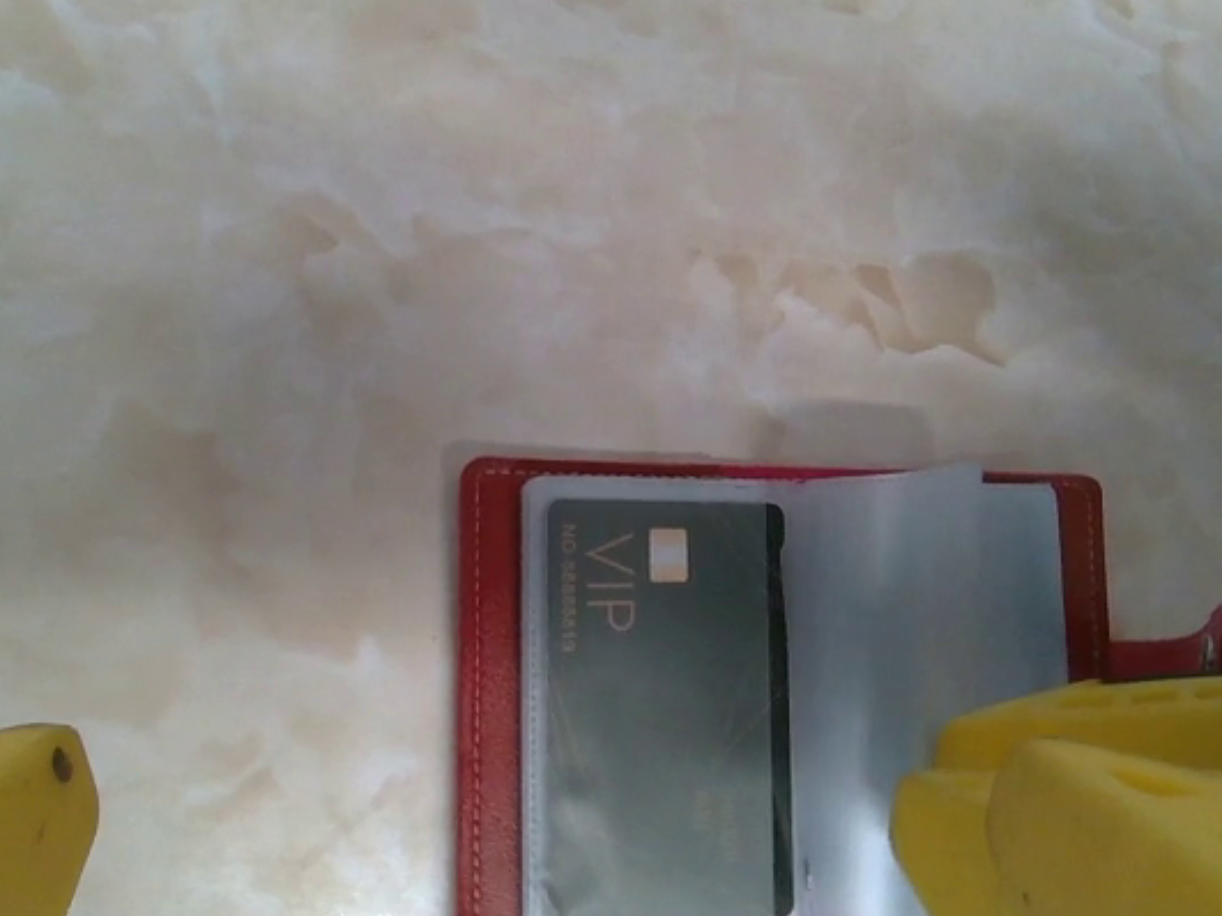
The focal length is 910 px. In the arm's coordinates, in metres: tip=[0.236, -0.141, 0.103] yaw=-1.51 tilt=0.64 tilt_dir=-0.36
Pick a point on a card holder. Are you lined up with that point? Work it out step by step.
Card holder: at (495, 802)
Spot straight below the gripper: (407, 670)
Offset right in the image ≈ 0.017 m
Offset up in the image ≈ -0.026 m
Image right, in the arm's axes = (cos(yaw), sin(yaw)) = (cos(-1.51), sin(-1.51)) = (0.061, -0.998)
Image up, in the arm's axes = (-sin(yaw), cos(yaw)) = (0.998, 0.061)
Move = offset right × image right + offset up × image up = 0.017 × (0.061, -0.998) + (-0.026) × (0.998, 0.061) = (-0.025, -0.019) m
Goal = tip + move = (0.236, -0.141) + (-0.025, -0.019) = (0.211, -0.160) m
Distance to move = √((-0.025)² + (-0.019)²) = 0.031 m
Lined up (within 0.02 m)? 0.031 ≥ 0.02, so no
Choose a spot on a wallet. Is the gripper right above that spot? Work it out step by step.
Wallet: at (829, 521)
Spot straight below the gripper: (407, 670)
Offset right in the image ≈ 0.086 m
Offset up in the image ≈ 0.030 m
Image right, in the arm's axes = (cos(yaw), sin(yaw)) = (cos(-1.51), sin(-1.51)) = (0.061, -0.998)
Image up, in the arm's axes = (-sin(yaw), cos(yaw)) = (0.998, 0.061)
Move = offset right × image right + offset up × image up = 0.086 × (0.061, -0.998) + 0.030 × (0.998, 0.061) = (0.035, -0.084) m
Goal = tip + move = (0.236, -0.141) + (0.035, -0.084) = (0.271, -0.225) m
Distance to move = √(0.035² + (-0.084)²) = 0.091 m
Lined up (within 0.02 m)? 0.091 ≥ 0.02, so no
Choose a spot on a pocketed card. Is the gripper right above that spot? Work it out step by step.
Pocketed card: at (659, 843)
Spot straight below the gripper: (407, 670)
Offset right in the image ≈ 0.051 m
Offset up in the image ≈ -0.035 m
Image right, in the arm's axes = (cos(yaw), sin(yaw)) = (cos(-1.51), sin(-1.51)) = (0.061, -0.998)
Image up, in the arm's axes = (-sin(yaw), cos(yaw)) = (0.998, 0.061)
Move = offset right × image right + offset up × image up = 0.051 × (0.061, -0.998) + (-0.035) × (0.998, 0.061) = (-0.032, -0.053) m
Goal = tip + move = (0.236, -0.141) + (-0.032, -0.053) = (0.204, -0.194) m
Distance to move = √((-0.032)² + (-0.053)²) = 0.062 m
Lined up (within 0.02 m)? 0.062 ≥ 0.02, so no
